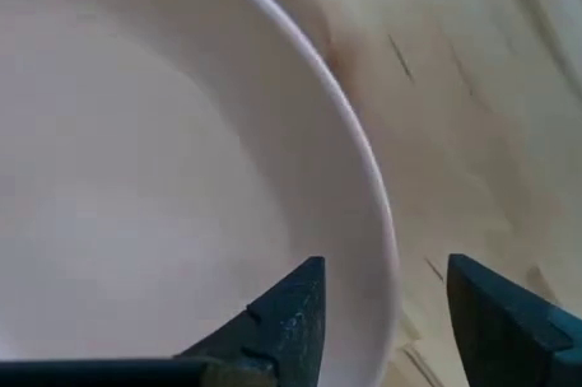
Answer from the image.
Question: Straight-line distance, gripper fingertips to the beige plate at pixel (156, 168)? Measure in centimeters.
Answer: 8 centimeters.

